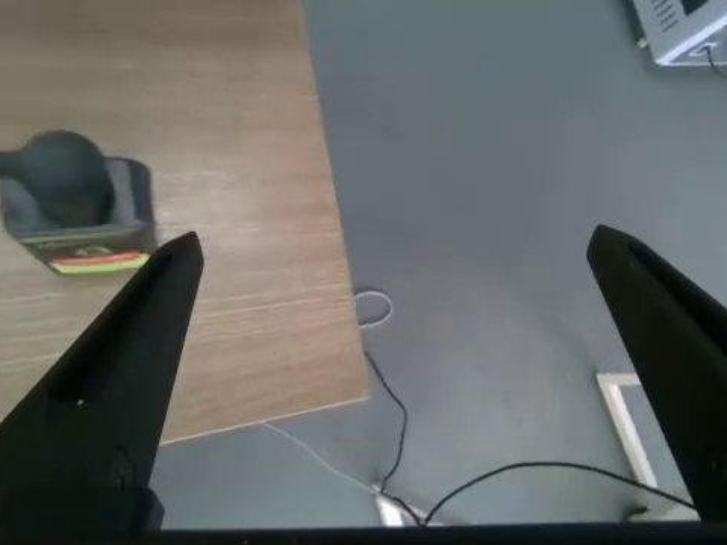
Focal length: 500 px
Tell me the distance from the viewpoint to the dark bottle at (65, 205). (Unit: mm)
Approx. 198 millimeters
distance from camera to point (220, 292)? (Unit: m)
Approx. 0.338 meters
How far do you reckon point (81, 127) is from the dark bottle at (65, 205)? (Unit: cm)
Approx. 15.1 centimeters
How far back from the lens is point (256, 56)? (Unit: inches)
Approx. 14.7 inches
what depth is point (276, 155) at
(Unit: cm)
Approx. 36.9 centimeters
